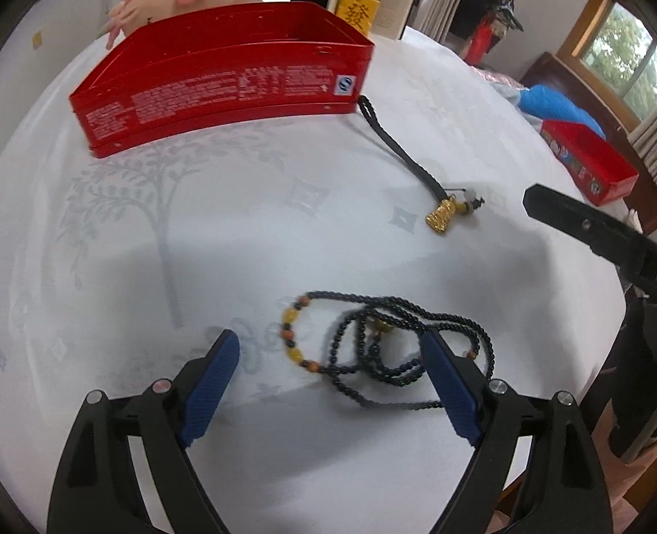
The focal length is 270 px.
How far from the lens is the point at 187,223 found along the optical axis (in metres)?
0.139

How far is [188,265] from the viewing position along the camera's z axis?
129 mm

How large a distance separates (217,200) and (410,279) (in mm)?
124

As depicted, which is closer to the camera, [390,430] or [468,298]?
[390,430]

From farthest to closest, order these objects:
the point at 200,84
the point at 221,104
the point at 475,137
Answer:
the point at 475,137 > the point at 221,104 > the point at 200,84

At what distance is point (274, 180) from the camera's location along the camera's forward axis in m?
0.161

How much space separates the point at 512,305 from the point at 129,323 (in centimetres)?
23.9

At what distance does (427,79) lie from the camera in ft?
0.931

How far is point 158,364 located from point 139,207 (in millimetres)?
101

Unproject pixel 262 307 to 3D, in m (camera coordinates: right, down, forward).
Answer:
(-0.033, 0.020, 0.128)

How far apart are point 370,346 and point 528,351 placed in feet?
0.396

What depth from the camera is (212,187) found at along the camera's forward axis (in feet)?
0.498

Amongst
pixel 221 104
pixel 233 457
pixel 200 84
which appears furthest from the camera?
pixel 221 104

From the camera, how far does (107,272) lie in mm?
118

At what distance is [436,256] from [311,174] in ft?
0.317

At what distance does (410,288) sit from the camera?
144 mm

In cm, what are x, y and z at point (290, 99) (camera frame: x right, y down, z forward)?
(-3.0, -13.2, 17.8)

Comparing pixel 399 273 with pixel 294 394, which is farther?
pixel 399 273

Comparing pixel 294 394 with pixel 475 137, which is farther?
pixel 475 137

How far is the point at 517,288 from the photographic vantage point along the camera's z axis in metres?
0.158

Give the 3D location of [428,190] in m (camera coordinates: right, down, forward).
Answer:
(0.073, -0.056, 0.180)

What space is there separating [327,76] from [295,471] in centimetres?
25.4

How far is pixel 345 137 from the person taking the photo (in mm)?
190
